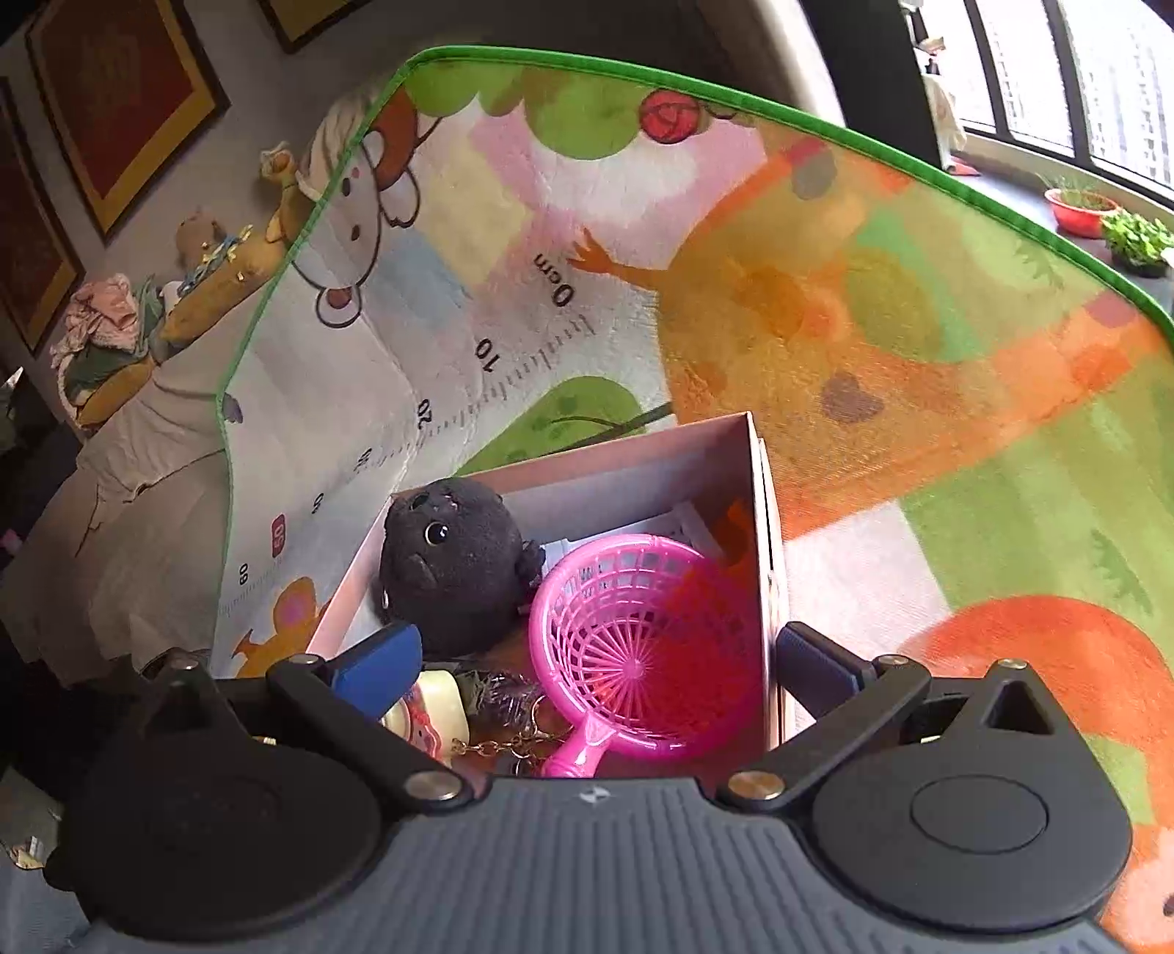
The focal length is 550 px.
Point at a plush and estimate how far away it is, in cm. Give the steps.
Pixel: (458, 568)
Edge pixels: (399, 498), (508, 634)
Apparent size = √((508 - 399)² + (634 - 498)²) = 174 px
Actual size ≈ 7.6 cm
Distance from the camera = focal length · actual size / apparent size = 550 · 7.6 / 174 = 24.0 cm
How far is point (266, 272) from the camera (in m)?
1.02
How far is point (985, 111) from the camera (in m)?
1.83
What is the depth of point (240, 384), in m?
0.63
